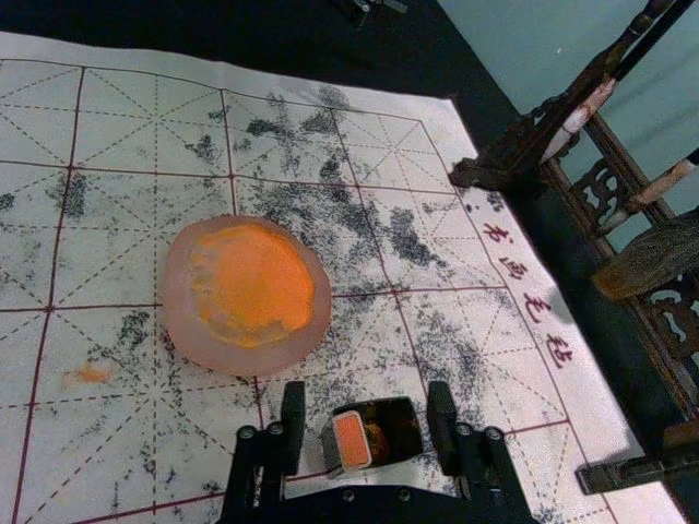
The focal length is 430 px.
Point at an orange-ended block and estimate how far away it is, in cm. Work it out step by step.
Pixel: (355, 455)
Opposite edges: (344, 413), (358, 468)
Apparent size = √((358 - 344)² + (468 - 413)²) = 57 px
Actual size ≈ 2.0 cm
Depth = focal length · actual size / apparent size = 430 · 2.0 / 57 = 15.1 cm
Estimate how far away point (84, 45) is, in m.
0.334
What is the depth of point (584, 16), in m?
0.445
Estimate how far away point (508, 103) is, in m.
0.524
